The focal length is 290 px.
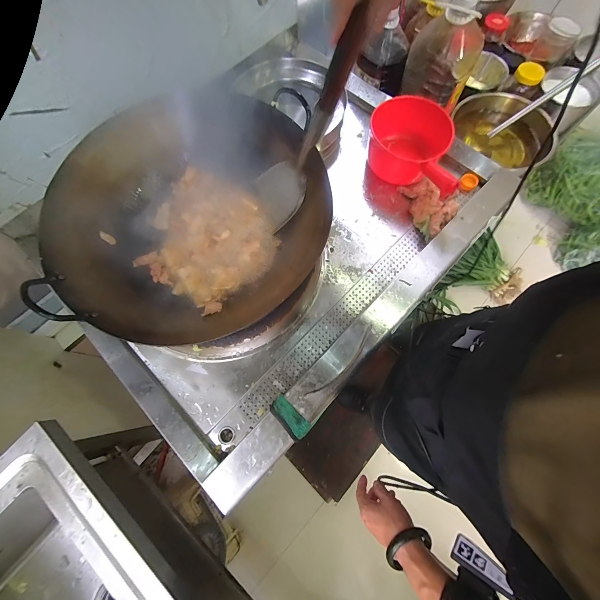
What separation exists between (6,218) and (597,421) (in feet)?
3.142

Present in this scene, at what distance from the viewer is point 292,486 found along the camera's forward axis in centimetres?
135.9

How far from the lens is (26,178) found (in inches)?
23.87

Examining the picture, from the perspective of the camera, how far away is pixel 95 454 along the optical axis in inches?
27.67

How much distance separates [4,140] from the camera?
1.799 ft

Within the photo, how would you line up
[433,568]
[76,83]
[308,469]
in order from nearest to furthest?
[433,568], [76,83], [308,469]

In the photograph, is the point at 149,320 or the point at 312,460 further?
the point at 312,460

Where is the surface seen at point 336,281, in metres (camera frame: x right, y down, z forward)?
(0.084, -0.042, 0.657)

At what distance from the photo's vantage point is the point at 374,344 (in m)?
0.577

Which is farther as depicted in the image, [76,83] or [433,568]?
[76,83]

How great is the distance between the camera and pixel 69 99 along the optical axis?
0.552 metres

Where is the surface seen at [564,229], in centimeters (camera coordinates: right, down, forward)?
(141.3, -37.5, 152.9)

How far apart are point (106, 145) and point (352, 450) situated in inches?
53.67

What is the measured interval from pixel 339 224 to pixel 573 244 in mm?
1537

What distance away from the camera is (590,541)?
15.0cm

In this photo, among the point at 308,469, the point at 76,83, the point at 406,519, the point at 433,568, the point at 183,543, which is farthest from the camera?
the point at 308,469

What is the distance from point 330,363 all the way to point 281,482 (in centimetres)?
108.6

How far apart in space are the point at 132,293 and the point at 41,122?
413mm

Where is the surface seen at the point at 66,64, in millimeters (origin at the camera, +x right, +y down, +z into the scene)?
(-423, -427, 518)

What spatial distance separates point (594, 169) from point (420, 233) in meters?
1.363

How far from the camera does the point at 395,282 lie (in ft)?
2.096

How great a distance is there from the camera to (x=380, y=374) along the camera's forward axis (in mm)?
1228

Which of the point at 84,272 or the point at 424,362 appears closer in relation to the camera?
the point at 424,362
